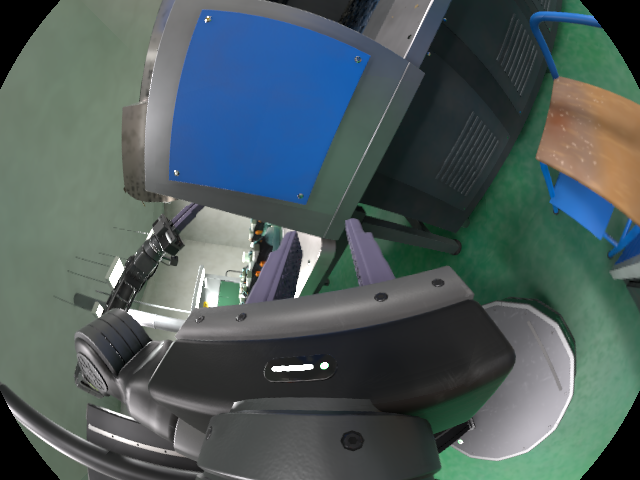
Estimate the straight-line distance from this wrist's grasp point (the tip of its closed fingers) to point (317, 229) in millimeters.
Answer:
225

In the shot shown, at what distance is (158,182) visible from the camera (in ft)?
0.89

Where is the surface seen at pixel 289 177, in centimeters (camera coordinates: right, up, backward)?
(-4.8, 9.8, -32.3)

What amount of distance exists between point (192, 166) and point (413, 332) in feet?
1.12

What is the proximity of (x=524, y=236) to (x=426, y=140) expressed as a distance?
58.3cm

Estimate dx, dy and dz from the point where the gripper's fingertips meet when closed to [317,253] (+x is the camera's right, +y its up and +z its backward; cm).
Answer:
(-0.8, -3.0, -25.6)

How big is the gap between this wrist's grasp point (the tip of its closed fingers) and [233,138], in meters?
0.20

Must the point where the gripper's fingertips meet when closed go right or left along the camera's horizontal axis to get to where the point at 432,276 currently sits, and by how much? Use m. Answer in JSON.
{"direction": "right", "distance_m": 0.037}

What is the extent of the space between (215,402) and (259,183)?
31.7 centimetres

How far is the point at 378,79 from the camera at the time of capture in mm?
239

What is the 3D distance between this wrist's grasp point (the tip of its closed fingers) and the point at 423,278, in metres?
0.12

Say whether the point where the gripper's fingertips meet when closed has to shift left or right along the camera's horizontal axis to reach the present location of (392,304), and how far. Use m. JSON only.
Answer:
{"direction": "right", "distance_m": 0.020}

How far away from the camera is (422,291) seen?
0.06 m

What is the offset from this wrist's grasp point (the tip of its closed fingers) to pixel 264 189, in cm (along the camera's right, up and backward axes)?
(-9.2, 7.9, -14.2)

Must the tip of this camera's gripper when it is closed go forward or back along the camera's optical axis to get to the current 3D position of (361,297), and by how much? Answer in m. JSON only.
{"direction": "back", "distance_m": 0.117}

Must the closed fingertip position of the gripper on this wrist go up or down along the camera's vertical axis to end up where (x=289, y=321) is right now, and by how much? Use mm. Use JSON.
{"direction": "down", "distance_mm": 28}

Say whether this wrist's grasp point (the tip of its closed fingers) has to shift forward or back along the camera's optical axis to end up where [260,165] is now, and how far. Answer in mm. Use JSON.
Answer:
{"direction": "forward", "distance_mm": 114}

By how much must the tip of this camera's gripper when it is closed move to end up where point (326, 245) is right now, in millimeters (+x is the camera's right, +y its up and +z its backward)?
(10, -13, -251)

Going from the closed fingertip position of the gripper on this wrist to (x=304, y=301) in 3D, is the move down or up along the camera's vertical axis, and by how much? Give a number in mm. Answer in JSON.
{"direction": "down", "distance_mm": 24}

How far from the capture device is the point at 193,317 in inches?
2.98
